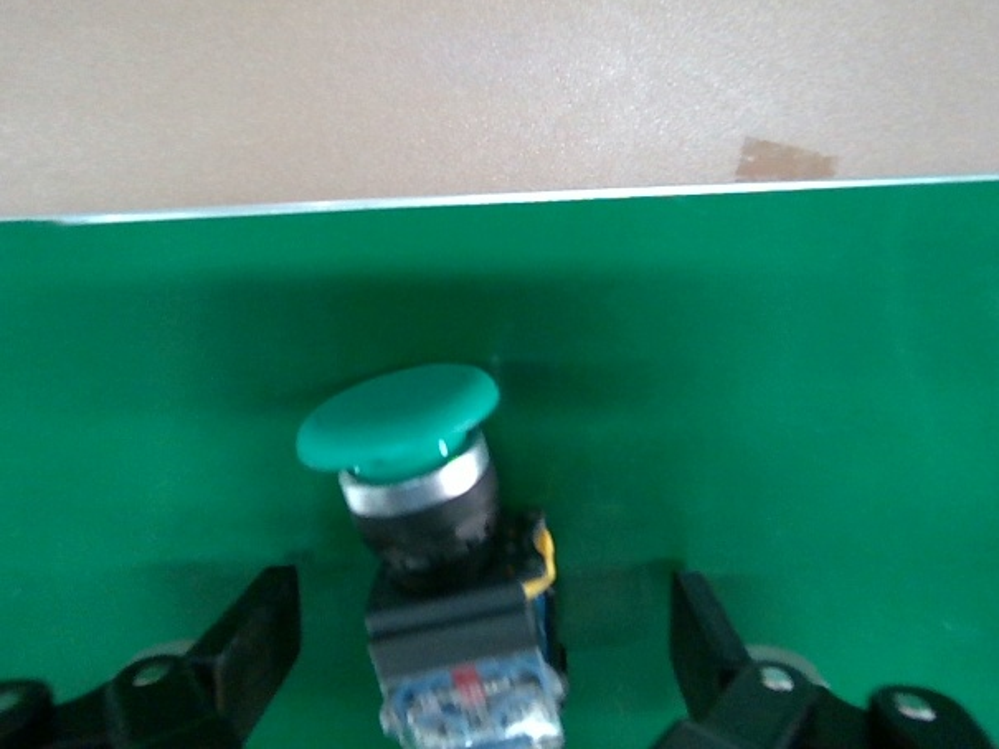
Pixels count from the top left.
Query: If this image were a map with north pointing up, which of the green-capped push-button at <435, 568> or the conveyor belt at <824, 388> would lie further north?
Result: the conveyor belt
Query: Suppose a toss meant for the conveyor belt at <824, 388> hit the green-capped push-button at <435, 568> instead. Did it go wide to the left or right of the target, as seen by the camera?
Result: left
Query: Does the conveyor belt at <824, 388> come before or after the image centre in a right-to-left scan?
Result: before
